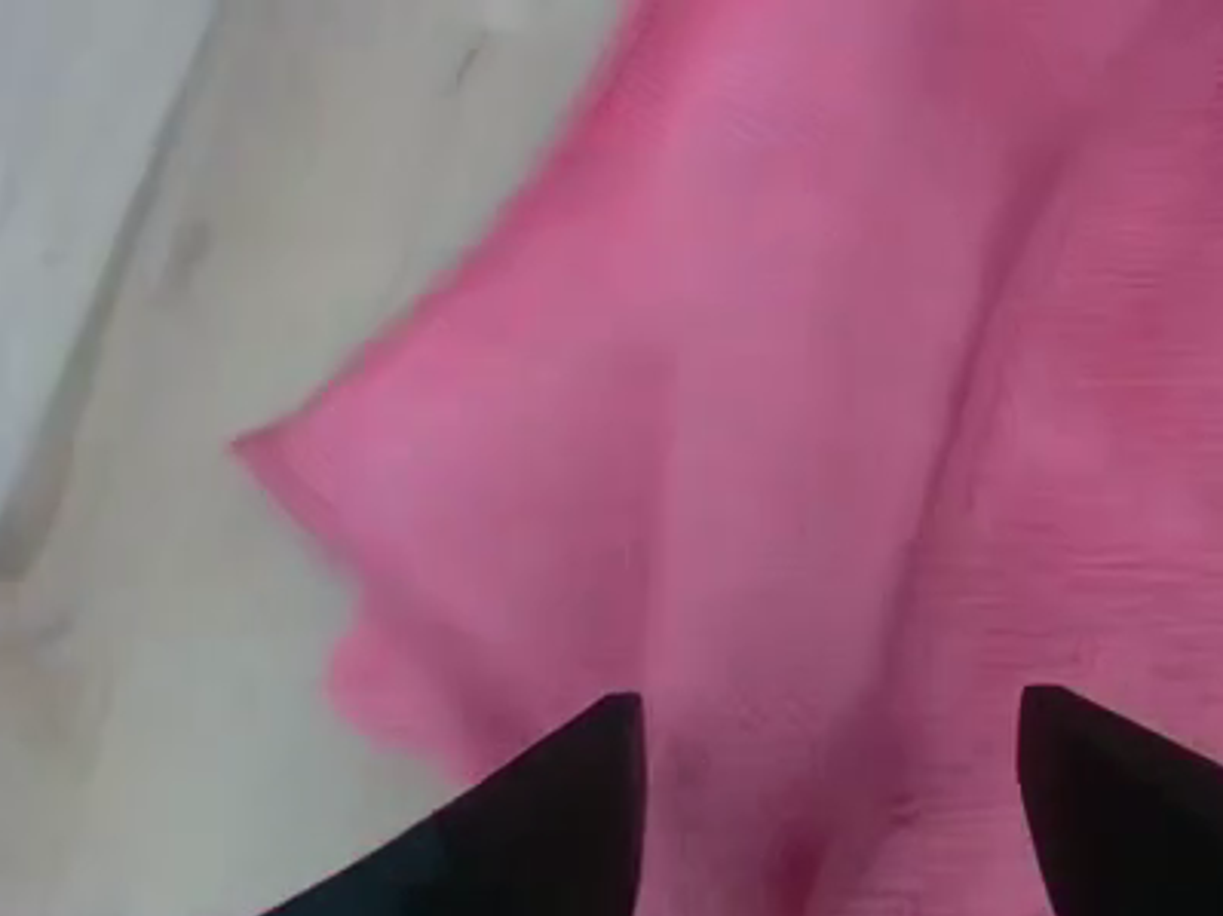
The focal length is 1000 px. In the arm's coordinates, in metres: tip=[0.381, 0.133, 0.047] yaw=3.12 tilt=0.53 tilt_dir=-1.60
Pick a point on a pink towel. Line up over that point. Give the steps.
Pink towel: pixel (826, 448)
Where the gripper would land: (801, 738)
Error right in the image ≈ 0.004 m
Error up in the image ≈ 0.044 m
Image right, in the arm's axes = (cos(yaw), sin(yaw)) = (cos(3.12), sin(3.12)) = (-1.000, 0.022)
Image up, in the arm's axes = (-sin(yaw), cos(yaw)) = (-0.022, -1.000)
Move = error right · image right + error up · image up = 0.004 · (-1.000, 0.022) + 0.044 · (-0.022, -1.000) = (-0.005, -0.044) m
Target = tip + move = (0.381, 0.133) + (-0.005, -0.044) = (0.376, 0.089) m
Length of the move = √((-0.005)² + (-0.044)²) = 0.044 m
Lined up before moving (within 0.02 m)? 0.044 ≥ 0.02, so no
